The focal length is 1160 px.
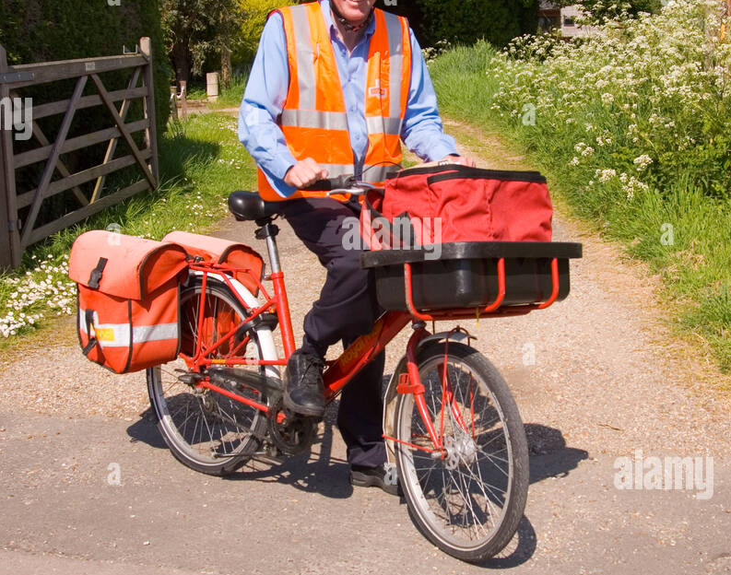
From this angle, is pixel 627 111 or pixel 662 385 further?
pixel 627 111

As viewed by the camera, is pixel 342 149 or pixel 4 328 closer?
pixel 342 149

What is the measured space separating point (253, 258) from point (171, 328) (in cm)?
47

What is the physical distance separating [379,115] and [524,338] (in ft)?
9.53

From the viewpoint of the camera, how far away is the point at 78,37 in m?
10.5

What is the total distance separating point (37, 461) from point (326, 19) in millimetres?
2411

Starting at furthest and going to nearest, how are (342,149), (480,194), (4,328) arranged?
(4,328), (342,149), (480,194)

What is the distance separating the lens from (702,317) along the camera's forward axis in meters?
6.88

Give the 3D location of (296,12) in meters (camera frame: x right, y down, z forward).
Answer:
(-0.27, -1.09, 4.60)

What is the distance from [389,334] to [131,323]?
118cm

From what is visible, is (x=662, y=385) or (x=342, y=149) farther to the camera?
(x=662, y=385)

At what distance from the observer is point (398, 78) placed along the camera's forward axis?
4.72 m

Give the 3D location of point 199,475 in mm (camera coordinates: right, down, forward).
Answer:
(-739, 836, 5201)

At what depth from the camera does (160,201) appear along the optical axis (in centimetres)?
1148

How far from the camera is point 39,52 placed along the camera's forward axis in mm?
9784

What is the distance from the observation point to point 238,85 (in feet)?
87.4

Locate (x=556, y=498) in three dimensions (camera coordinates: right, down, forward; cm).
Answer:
(80, 88, 485)

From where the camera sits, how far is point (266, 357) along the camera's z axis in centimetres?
489

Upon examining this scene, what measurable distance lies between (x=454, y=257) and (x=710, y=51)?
21.0 ft

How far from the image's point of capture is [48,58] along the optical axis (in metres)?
9.98

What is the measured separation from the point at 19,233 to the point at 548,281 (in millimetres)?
5582

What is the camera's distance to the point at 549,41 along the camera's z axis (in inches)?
634

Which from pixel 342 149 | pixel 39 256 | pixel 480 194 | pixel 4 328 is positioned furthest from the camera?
pixel 39 256
